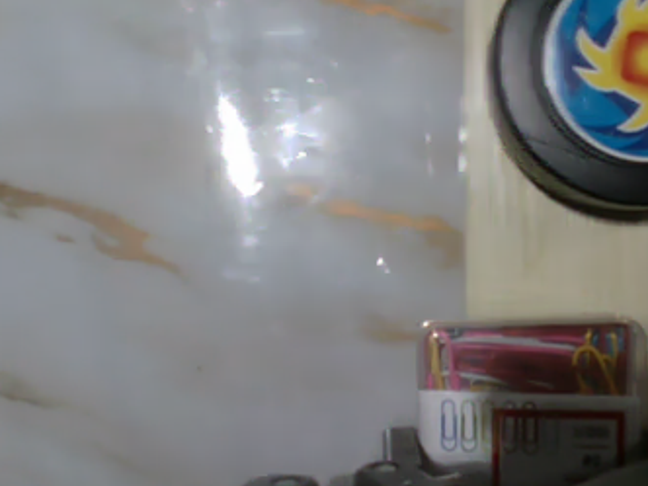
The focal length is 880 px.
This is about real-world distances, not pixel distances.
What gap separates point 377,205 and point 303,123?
0.05 meters

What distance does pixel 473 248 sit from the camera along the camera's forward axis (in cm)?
24.6

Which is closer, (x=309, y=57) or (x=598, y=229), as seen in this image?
(x=598, y=229)

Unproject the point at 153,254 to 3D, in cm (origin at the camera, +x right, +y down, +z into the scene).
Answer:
(-7.3, 0.5, 38.5)

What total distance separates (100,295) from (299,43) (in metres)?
0.14

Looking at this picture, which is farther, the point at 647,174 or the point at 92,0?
the point at 92,0

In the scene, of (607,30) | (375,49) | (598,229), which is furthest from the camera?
(375,49)

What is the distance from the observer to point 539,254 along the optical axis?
24.5cm

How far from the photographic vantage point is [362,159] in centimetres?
38.0

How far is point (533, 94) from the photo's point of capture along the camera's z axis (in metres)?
0.22

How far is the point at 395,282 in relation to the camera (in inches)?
14.91

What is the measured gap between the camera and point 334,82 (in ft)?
1.25

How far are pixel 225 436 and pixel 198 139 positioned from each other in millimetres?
128

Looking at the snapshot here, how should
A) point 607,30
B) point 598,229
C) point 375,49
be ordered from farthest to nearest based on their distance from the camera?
point 375,49
point 598,229
point 607,30

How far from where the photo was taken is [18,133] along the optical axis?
389mm

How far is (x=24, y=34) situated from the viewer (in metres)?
0.39

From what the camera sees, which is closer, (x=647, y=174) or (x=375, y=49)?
(x=647, y=174)

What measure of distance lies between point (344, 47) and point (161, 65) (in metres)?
0.08

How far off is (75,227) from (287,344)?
0.10 metres

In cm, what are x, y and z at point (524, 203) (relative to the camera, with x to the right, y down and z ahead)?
(5.6, -1.1, 24.5)

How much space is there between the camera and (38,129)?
0.39 meters

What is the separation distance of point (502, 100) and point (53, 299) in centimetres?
24.0

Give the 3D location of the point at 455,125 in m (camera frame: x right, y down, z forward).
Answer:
(0.057, -0.051, 0.377)
